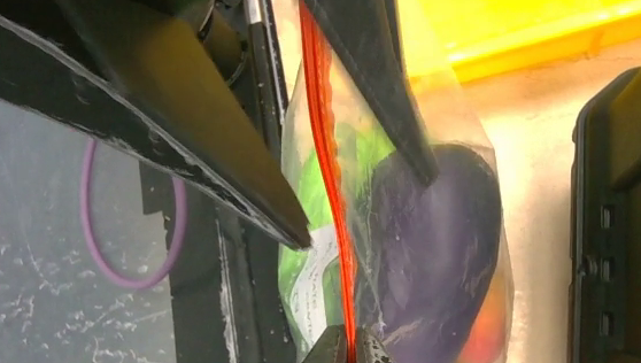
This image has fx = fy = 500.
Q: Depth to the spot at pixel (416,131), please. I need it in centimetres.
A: 12 centimetres
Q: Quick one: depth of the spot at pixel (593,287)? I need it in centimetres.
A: 21 centimetres
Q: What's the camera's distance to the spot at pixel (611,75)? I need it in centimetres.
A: 35 centimetres
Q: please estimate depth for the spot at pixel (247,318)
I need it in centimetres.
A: 38 centimetres
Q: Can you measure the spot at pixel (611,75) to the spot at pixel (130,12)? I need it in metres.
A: 0.34 metres
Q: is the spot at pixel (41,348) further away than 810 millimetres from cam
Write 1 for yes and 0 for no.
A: 0
